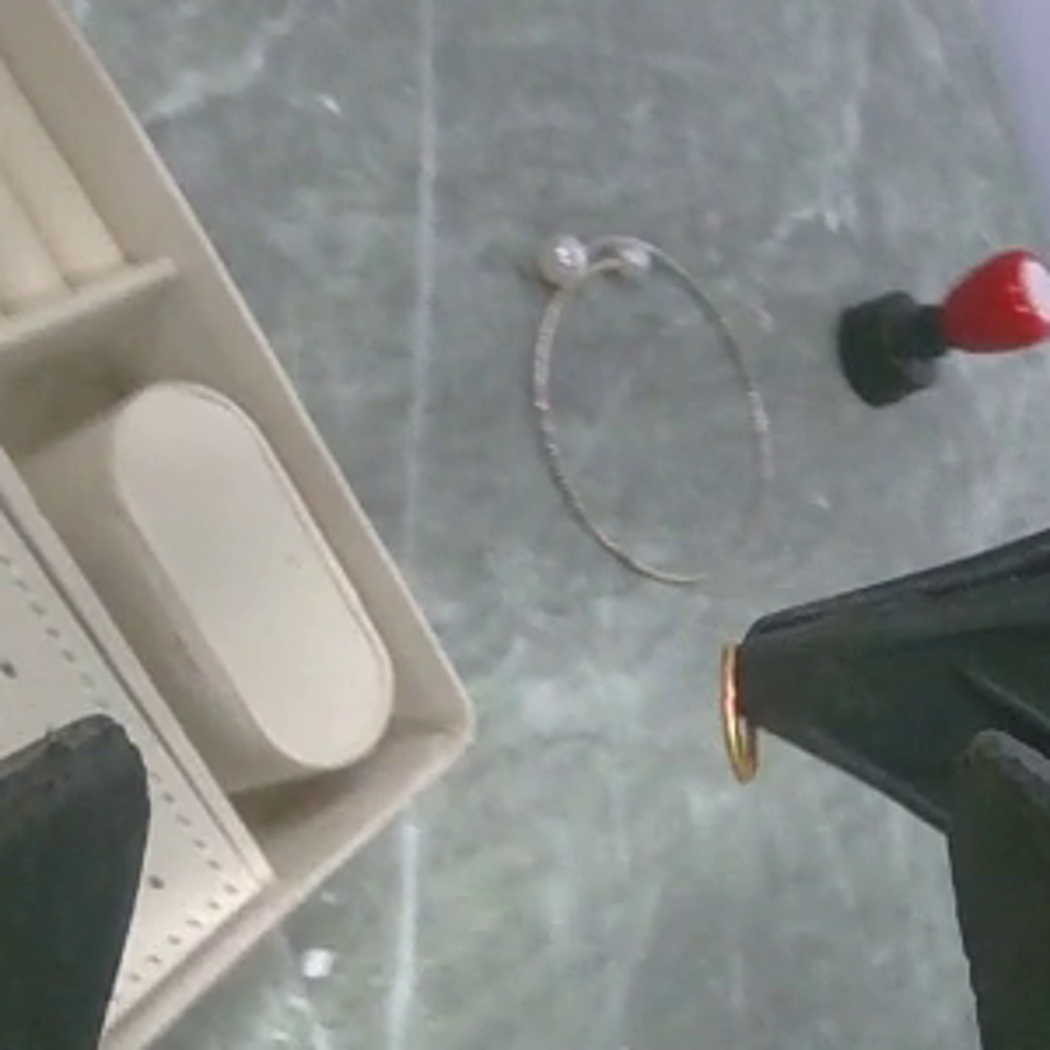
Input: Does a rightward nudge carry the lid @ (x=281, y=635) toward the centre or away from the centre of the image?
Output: Toward the centre.
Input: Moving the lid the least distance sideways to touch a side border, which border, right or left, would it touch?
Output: Left.
